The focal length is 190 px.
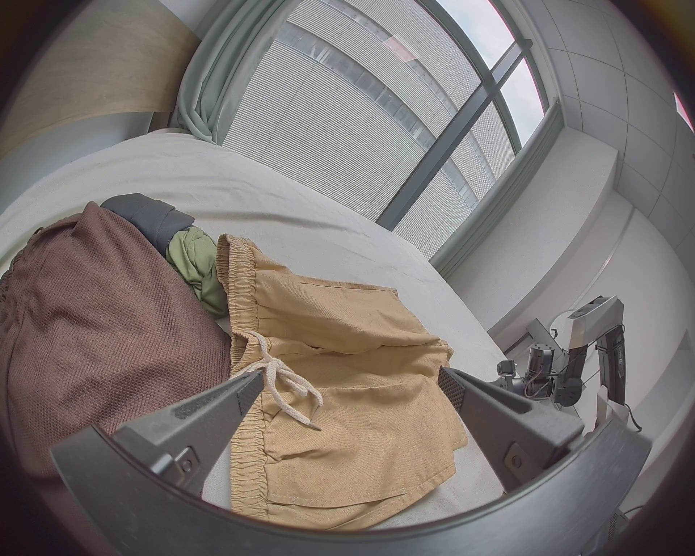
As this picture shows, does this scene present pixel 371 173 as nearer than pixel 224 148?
No

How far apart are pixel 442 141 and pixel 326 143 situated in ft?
2.98

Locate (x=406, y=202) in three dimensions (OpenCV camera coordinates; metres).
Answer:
(0.470, -0.587, 1.368)

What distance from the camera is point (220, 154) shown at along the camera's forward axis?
2.087 ft

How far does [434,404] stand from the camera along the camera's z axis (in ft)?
0.86

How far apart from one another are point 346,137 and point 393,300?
1078 mm

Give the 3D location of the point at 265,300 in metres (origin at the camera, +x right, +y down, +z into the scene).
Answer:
(-0.084, 0.023, 0.187)

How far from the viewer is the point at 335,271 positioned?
45.1 cm

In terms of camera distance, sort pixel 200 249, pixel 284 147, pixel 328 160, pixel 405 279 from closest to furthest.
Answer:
pixel 200 249 < pixel 405 279 < pixel 284 147 < pixel 328 160

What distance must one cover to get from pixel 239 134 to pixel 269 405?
122.5cm

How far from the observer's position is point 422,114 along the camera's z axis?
3.332 feet

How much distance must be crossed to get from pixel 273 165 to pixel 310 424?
1.23 metres

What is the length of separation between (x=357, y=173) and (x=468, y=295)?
1.71 meters

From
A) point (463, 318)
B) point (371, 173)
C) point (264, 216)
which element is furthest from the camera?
point (371, 173)

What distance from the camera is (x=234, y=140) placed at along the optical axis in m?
0.80

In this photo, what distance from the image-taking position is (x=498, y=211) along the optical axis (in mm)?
1578

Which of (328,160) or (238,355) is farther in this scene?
(328,160)

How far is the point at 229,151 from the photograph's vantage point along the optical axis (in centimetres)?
74.8

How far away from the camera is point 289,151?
95.8 cm

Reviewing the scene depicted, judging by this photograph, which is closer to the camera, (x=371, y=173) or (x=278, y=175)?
(x=278, y=175)

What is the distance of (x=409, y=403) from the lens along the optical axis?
248 mm

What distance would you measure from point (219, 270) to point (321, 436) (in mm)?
221

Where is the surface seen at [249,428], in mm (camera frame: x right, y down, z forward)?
(-84, 131, 125)
